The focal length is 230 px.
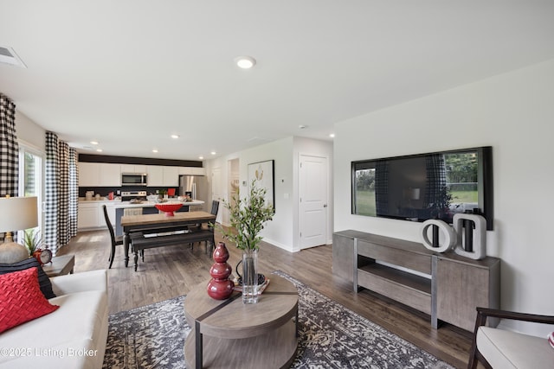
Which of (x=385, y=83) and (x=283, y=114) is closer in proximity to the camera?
(x=385, y=83)

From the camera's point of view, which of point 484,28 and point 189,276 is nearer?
point 484,28

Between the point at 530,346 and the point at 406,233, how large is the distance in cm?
155

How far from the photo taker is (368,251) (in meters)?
2.83

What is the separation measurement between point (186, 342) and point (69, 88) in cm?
274

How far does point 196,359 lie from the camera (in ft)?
5.07

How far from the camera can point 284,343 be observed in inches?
73.5

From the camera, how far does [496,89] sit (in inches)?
85.4

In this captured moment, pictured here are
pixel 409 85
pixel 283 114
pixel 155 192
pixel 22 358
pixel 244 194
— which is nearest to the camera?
pixel 22 358

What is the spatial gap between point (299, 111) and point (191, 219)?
286cm

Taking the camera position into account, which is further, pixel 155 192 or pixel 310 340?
pixel 155 192

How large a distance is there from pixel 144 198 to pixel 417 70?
846 centimetres

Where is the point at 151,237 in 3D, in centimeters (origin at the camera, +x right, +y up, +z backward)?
(-225, -94, -410)

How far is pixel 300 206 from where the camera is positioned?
4.79 metres

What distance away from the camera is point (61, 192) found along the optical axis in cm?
480

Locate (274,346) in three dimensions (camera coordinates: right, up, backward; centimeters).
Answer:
(-2, -129, -184)

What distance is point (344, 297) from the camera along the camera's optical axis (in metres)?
2.81

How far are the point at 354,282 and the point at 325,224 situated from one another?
231cm

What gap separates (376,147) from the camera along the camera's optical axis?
3.17 metres

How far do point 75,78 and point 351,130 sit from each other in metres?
3.33

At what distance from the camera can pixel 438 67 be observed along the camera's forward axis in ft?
6.62

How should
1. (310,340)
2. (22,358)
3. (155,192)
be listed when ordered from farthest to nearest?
(155,192) → (310,340) → (22,358)

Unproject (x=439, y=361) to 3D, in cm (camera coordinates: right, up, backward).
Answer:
(126, -138, -178)
